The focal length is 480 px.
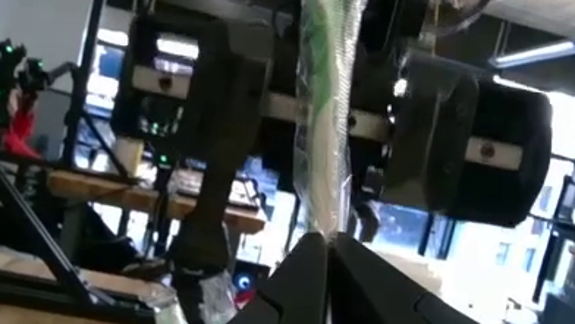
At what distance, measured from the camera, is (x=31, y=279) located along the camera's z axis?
0.694 m

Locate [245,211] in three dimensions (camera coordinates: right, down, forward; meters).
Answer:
(-0.147, 0.176, 1.687)

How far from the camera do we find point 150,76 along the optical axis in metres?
0.213

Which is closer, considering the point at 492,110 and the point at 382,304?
the point at 382,304

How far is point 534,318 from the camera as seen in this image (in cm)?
364.3

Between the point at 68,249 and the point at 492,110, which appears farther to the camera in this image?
the point at 68,249

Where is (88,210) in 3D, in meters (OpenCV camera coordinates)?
(-0.706, 0.172, 1.694)

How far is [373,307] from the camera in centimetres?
7.3

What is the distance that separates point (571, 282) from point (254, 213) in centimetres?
299.5

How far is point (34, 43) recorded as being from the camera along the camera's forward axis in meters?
3.415

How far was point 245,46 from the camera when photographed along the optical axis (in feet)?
0.686

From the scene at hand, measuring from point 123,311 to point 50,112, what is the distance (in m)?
2.409

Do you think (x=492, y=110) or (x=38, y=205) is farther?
(x=38, y=205)

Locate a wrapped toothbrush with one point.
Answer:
(321, 79)

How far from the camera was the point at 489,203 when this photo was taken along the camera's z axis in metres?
0.200

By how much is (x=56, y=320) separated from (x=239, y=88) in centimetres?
56.4

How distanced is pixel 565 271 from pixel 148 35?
4.235 m

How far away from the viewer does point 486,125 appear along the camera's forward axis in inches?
8.09
